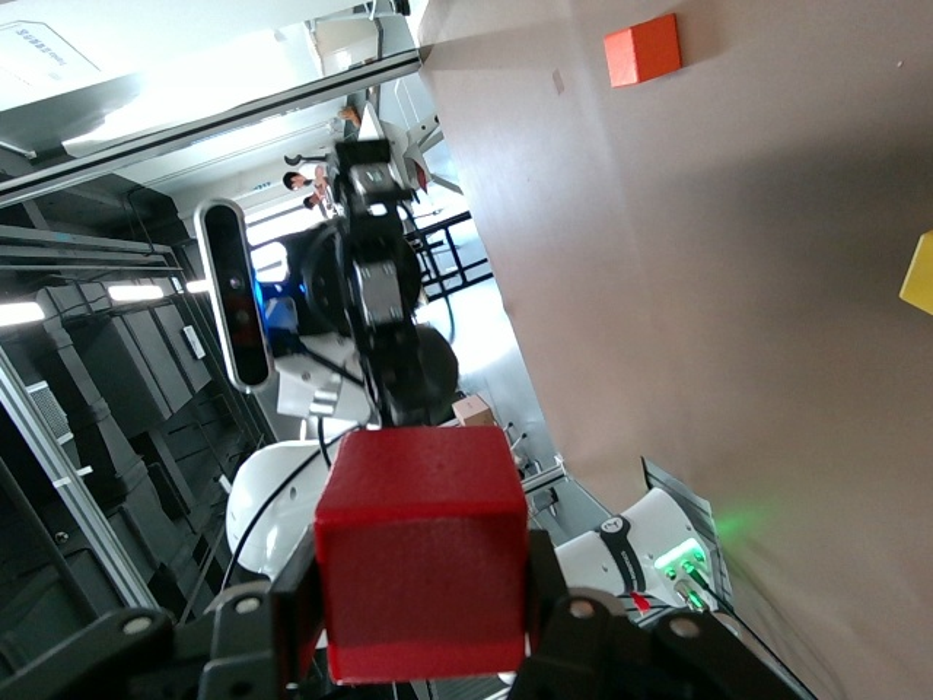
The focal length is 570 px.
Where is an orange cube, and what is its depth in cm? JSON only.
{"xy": [643, 48], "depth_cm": 52.2}
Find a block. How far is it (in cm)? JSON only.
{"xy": [422, 556], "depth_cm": 13.1}
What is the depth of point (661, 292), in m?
0.73
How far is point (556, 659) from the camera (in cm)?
9.4
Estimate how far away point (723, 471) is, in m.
0.75
